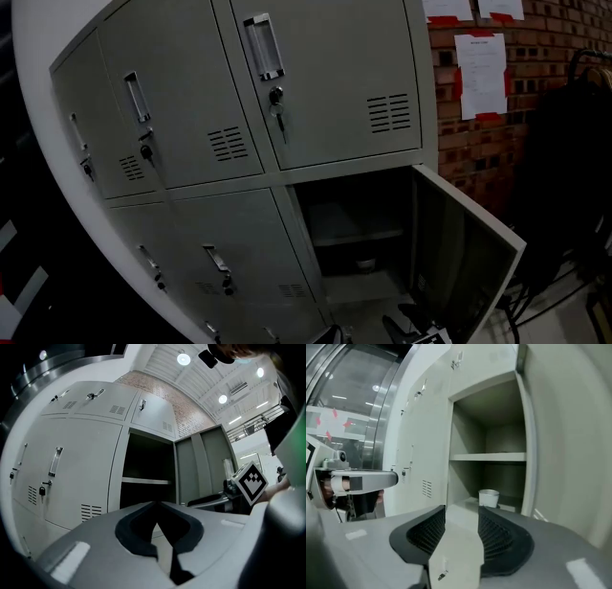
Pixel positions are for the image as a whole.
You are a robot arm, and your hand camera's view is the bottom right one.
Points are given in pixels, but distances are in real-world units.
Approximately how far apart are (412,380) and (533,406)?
1.149 metres

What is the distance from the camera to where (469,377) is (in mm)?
243

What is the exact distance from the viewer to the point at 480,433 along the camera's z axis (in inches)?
22.36

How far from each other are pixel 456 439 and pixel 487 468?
35.2cm

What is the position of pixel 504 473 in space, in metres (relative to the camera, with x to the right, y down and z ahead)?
(0.292, 0.044, 0.572)

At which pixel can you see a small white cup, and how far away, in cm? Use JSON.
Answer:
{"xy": [489, 497], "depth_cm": 29.1}

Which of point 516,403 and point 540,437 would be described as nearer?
point 540,437

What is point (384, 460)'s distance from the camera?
25.48 inches

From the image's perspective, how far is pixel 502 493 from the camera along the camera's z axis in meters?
0.572

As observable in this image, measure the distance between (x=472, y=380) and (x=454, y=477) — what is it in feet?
1.218

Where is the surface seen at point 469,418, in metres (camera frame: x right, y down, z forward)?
(0.056, -0.257, 0.463)

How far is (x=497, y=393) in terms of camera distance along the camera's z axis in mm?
248

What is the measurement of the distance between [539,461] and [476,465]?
417mm

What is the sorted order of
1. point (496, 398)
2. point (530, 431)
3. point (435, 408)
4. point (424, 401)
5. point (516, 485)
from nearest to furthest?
point (530, 431), point (496, 398), point (435, 408), point (424, 401), point (516, 485)

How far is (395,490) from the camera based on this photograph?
691 millimetres

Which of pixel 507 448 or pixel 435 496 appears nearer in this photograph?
pixel 435 496

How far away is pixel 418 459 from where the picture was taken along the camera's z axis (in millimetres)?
416

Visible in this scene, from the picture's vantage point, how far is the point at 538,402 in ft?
0.356
